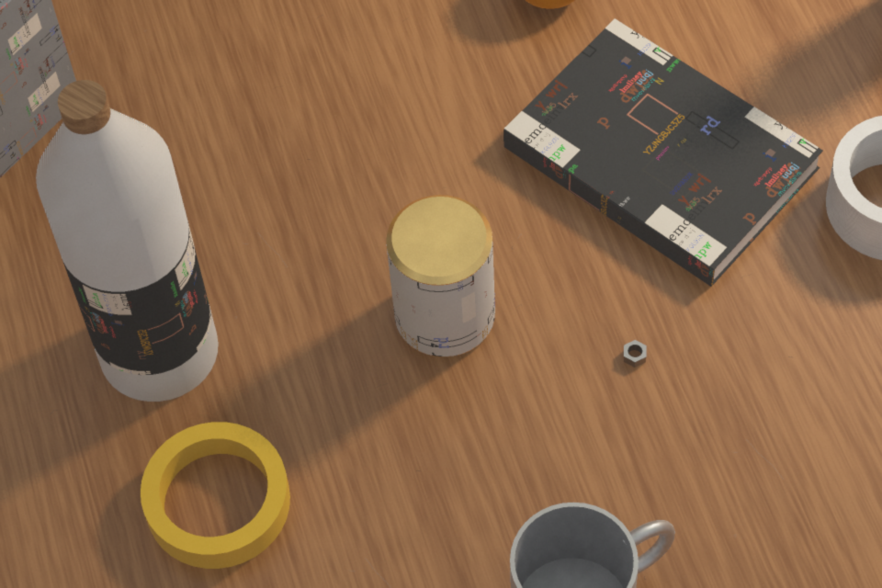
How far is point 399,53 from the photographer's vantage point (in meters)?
1.730

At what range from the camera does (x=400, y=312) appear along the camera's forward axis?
61.38 inches

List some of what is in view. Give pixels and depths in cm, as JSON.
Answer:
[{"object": "mug", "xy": [583, 548], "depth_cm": 148.0}, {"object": "nut", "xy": [637, 347], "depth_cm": 157.9}]

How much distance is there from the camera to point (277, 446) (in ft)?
5.098

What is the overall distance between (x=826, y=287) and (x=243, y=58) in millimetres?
496

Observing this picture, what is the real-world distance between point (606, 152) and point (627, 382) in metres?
0.187

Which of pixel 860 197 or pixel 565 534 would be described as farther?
pixel 860 197

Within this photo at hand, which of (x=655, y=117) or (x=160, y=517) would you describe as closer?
(x=160, y=517)

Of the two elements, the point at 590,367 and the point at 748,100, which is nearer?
the point at 590,367

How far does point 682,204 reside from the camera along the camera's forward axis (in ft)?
5.306

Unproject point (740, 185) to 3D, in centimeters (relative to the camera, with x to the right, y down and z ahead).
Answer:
(22.4, -8.1, 162.4)

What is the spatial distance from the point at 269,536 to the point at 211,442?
83mm

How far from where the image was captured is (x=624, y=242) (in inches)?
64.19

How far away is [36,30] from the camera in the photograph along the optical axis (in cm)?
161.6

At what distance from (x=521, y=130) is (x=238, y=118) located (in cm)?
22.5

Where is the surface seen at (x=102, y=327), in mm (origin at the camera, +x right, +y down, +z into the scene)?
(-233, 23, 1495)

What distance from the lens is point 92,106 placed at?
4.362ft

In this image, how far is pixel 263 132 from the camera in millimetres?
1695
